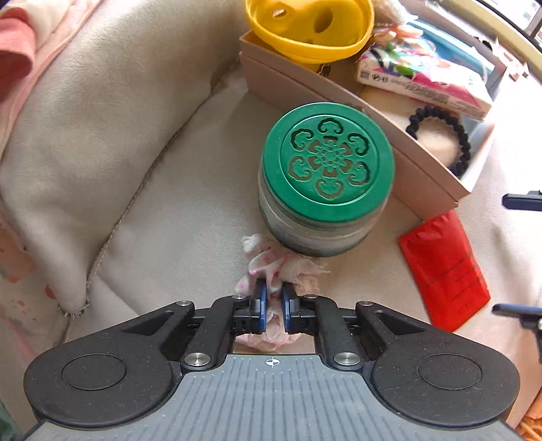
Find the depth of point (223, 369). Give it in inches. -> It's about 2.3 in away.
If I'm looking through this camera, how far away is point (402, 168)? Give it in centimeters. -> It's about 21.6 cm away.
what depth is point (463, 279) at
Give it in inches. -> About 9.5 in.
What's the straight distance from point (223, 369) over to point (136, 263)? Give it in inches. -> approx 10.7 in
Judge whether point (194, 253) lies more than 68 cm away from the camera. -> no
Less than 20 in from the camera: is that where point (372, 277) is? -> yes
